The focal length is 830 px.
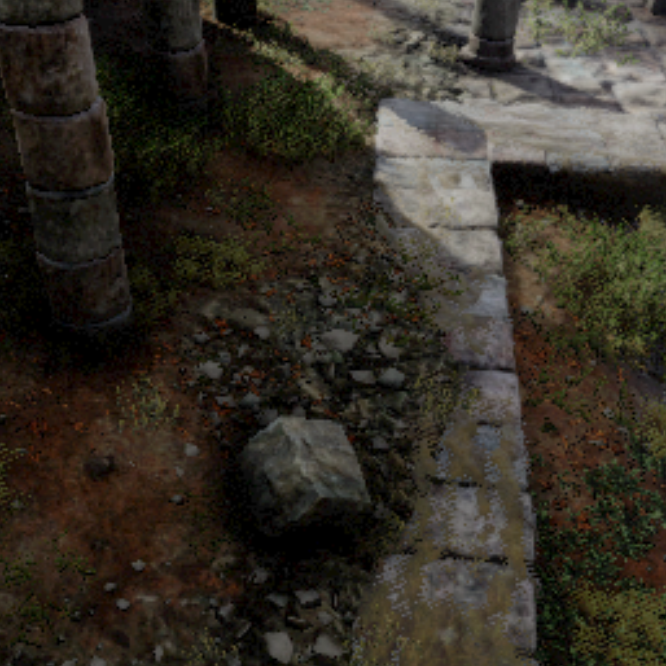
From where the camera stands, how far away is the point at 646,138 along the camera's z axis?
31.5ft

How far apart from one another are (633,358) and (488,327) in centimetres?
142

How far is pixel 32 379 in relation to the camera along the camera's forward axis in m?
5.61

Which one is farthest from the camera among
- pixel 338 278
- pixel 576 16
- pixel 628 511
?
pixel 576 16

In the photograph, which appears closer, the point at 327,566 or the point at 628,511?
the point at 327,566

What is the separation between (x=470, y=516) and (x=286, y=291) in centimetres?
261

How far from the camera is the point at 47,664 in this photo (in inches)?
167

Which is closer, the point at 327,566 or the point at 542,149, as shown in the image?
the point at 327,566

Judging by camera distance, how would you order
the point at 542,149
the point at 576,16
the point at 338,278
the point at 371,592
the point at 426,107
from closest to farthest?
the point at 371,592 < the point at 338,278 < the point at 542,149 < the point at 426,107 < the point at 576,16

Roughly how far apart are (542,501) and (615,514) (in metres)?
0.53

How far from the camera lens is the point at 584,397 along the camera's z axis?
6.91m

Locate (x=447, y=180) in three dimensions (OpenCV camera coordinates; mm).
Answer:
(1187, -1561, 8831)

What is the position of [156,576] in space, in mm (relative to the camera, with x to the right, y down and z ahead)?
(-1044, 1454, 4792)

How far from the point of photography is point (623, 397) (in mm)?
6997

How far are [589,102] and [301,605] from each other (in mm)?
8497

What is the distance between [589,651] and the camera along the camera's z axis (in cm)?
508

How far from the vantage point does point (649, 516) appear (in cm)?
598

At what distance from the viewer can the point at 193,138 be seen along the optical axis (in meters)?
7.90

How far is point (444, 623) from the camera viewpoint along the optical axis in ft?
16.0

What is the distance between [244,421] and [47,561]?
1669 millimetres

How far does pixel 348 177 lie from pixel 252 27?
373 centimetres

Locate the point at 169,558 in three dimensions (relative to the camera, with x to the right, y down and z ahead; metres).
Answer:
(-0.99, 1.37, 4.90)

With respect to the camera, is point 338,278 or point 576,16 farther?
point 576,16
